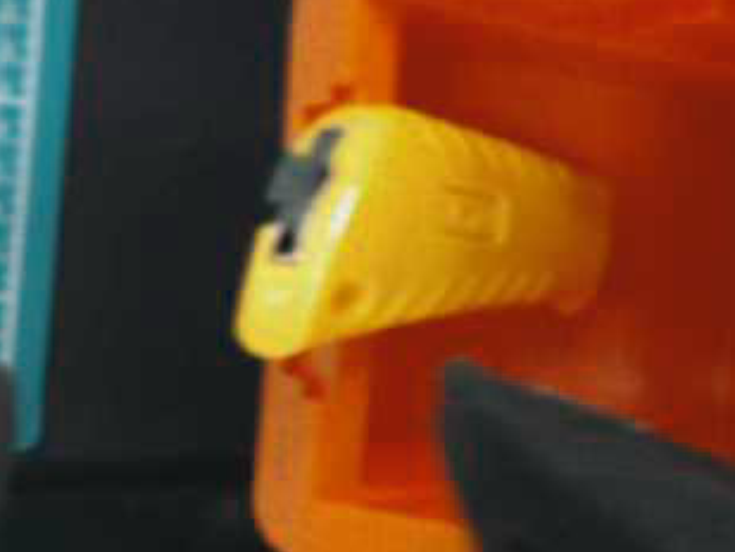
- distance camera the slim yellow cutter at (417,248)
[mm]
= 240
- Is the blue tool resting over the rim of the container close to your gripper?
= The tool there is yellow, not blue.
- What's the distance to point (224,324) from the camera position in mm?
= 424
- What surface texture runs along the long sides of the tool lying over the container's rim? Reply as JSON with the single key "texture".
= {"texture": "ridged"}
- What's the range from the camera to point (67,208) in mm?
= 389
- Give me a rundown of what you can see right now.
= A yellow hand tool with a dark part at its end rests over the rim of an orange container. The container sits on a dark surface, with a teal-edged strip at the left. A dark gripper finger reaches in from the lower right.
